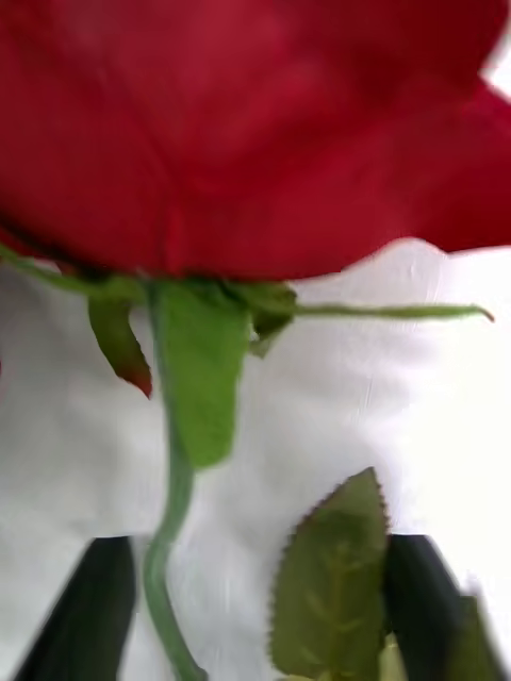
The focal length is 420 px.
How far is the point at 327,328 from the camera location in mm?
98

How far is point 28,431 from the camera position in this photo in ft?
0.334

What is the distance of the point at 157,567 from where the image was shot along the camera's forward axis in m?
0.110

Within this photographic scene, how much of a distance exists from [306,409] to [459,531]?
54 mm

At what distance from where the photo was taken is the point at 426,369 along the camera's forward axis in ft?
0.329

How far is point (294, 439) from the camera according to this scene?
0.103 metres

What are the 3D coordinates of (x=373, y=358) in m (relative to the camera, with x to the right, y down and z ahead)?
(0.029, 0.004, 0.100)

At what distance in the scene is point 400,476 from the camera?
0.106m

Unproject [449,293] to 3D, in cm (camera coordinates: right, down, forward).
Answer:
(4.7, -1.1, 9.8)

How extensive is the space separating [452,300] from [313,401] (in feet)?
0.133

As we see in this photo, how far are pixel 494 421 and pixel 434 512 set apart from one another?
0.091 feet

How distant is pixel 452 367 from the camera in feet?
0.333

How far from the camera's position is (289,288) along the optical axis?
97 millimetres

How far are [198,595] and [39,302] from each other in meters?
0.085

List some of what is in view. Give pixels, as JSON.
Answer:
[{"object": "leaf", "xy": [327, 585]}]
